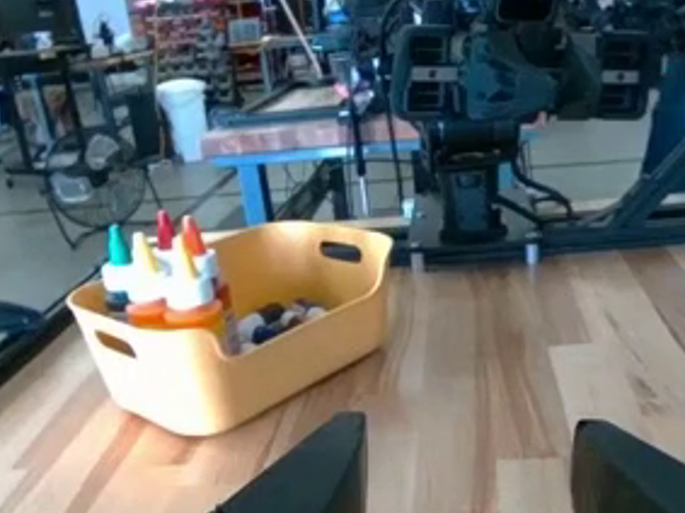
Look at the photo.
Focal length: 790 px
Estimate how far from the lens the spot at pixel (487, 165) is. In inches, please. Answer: The depth is 28.4 inches.
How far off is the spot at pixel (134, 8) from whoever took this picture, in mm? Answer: 4414 millimetres.
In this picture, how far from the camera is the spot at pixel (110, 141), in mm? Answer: 4629 millimetres.
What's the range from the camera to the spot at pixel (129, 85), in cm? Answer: The camera is 452.9 centimetres from the spot at pixel (129, 85).
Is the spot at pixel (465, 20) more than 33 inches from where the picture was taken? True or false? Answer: False.
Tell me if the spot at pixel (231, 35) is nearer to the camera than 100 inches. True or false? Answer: False.
